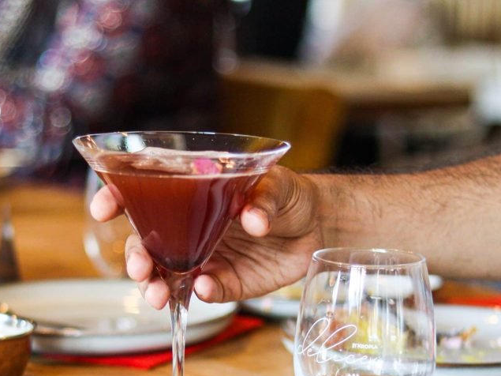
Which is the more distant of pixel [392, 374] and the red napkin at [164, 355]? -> red napkin at [164, 355]
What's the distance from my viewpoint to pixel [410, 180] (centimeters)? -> 130.9
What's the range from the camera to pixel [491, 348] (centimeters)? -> 122.9
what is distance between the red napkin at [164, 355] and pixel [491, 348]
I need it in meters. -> 0.244
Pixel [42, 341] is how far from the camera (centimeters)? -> 121.0
